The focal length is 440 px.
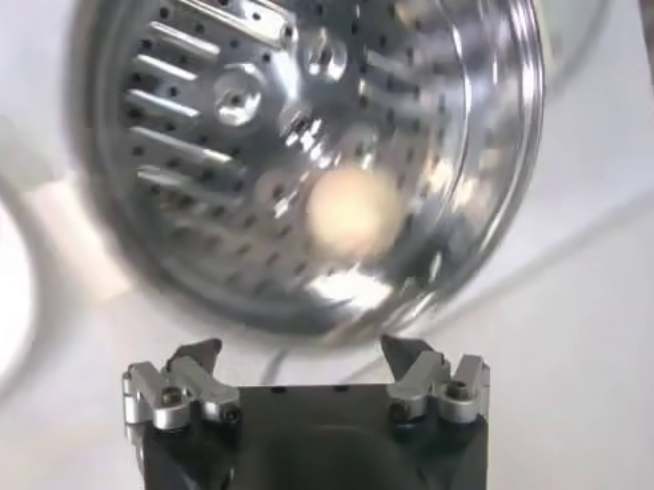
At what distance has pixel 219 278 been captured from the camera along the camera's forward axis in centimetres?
32.9

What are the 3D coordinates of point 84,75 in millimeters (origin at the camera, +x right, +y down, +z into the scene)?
(-140, -98, 244)

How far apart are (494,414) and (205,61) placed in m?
0.601

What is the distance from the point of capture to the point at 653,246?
0.690m

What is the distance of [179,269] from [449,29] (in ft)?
0.889

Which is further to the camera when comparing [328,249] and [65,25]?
[65,25]

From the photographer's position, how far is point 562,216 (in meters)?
0.623

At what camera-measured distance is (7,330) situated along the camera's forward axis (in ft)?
1.345

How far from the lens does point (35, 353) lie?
0.431 m

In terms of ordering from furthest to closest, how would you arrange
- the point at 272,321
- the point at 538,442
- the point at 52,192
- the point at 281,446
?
the point at 538,442, the point at 272,321, the point at 52,192, the point at 281,446

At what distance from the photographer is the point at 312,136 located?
0.338m

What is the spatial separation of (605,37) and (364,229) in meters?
0.495

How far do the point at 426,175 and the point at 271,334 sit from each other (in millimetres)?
182

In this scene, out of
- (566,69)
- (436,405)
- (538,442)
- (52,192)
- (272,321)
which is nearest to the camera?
(436,405)

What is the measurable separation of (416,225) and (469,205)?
4.3 cm

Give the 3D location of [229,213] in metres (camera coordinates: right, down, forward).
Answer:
(-0.074, -0.024, 0.330)

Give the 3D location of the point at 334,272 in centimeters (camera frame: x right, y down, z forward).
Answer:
(0.6, 2.2, 35.0)

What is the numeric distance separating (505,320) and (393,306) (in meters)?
0.366

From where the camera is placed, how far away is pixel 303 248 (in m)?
0.349

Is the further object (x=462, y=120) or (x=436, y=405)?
(x=462, y=120)

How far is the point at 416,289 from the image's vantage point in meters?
0.325

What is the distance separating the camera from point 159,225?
310 millimetres

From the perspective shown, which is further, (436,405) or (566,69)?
(566,69)
